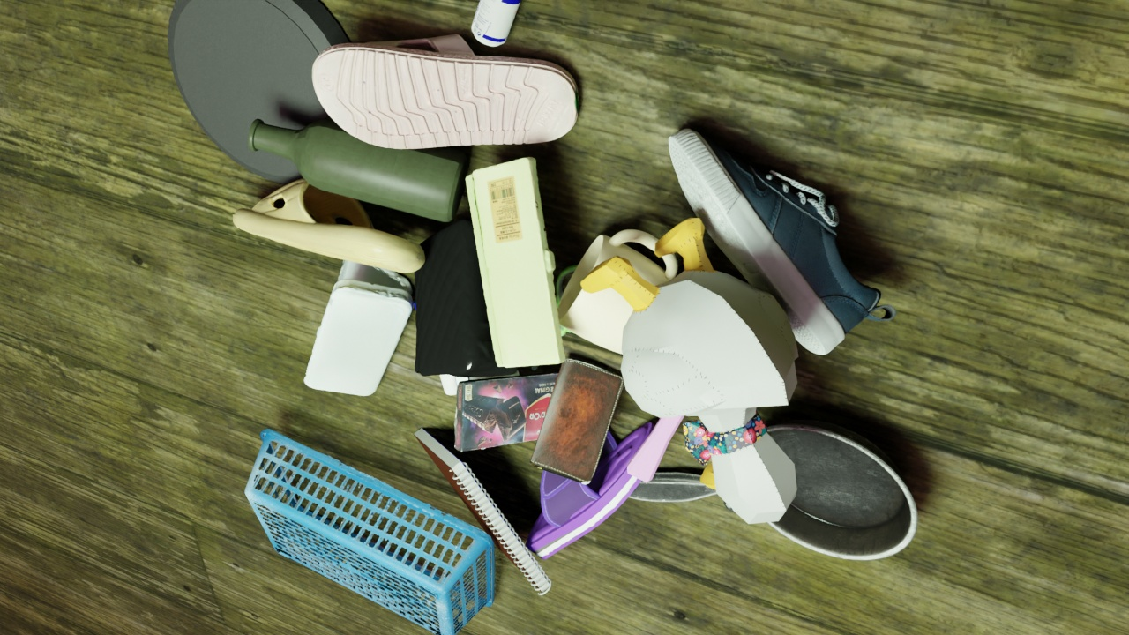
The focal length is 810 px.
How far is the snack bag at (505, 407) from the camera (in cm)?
87.7
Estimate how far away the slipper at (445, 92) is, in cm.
74.2
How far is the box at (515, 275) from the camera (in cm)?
76.4
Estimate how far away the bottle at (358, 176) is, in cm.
79.1
